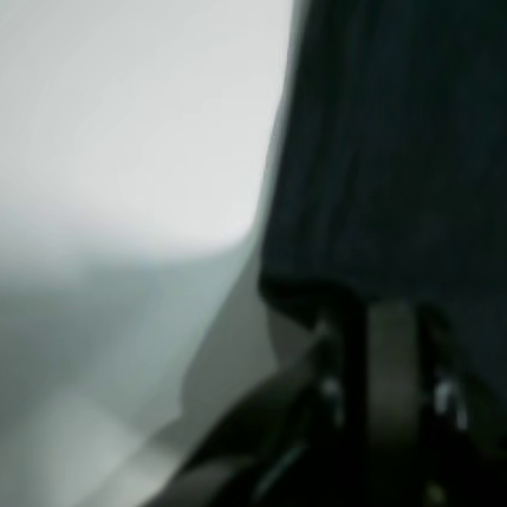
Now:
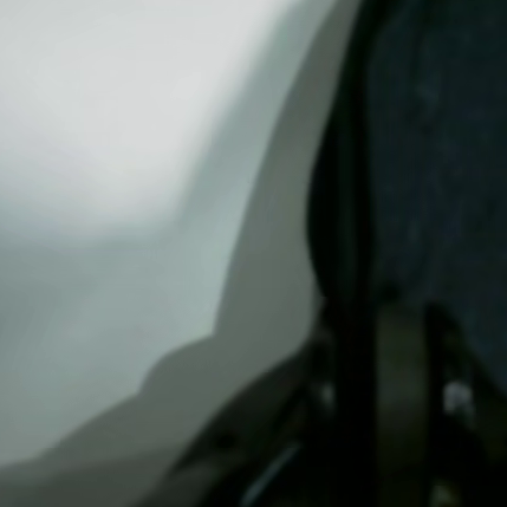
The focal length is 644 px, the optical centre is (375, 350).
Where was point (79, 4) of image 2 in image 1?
out of view
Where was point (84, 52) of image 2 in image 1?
out of view
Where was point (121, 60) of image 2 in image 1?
out of view
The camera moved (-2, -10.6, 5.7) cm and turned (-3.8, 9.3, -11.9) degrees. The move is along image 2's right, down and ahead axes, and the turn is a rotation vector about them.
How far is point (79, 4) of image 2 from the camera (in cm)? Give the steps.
In image 1: out of view, so can't triangulate
Estimated depth ≈ 10.7 cm
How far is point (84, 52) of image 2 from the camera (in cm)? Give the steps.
In image 1: out of view, so can't triangulate
Estimated depth ≈ 10.7 cm
